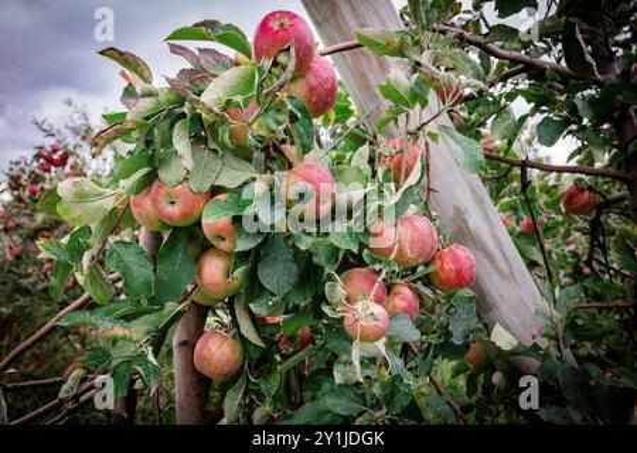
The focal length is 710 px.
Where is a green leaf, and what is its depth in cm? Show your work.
Position in the image: (214, 36)
Opposite edges: (173, 31), (248, 41)
Apparent size = √((248 - 173)² + (41 - 31)²) = 76 px
Real size ≈ 8.0 cm
Distance = focal length × real size / apparent size = 710 × 8.0 / 76 = 74.7 cm
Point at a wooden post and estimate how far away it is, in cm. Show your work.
Position in the image: (187, 370)
Opposite edges: (188, 423), (191, 303)
Apparent size = √((191 - 188)² + (423 - 303)²) = 120 px
Real size ≈ 16.6 cm
Distance = focal length × real size / apparent size = 710 × 16.6 / 120 = 98.2 cm
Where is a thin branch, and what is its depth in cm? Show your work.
Position in the image: (564, 167)
Opposite edges: (484, 156), (630, 177)
Apparent size = √((630 - 484)² + (177 - 156)²) = 148 px
Real size ≈ 23.9 cm
Distance = focal length × real size / apparent size = 710 × 23.9 / 148 = 114.7 cm
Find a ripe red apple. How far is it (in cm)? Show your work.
Position in the image: (405, 241)
Opposite edges: (370, 239), (436, 241)
Apparent size = √((436 - 370)² + (241 - 239)²) = 66 px
Real size ≈ 7.7 cm
Distance = focal length × real size / apparent size = 710 × 7.7 / 66 = 82.8 cm
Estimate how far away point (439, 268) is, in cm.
91.3
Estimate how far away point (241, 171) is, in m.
0.755
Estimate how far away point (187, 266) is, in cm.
79.3
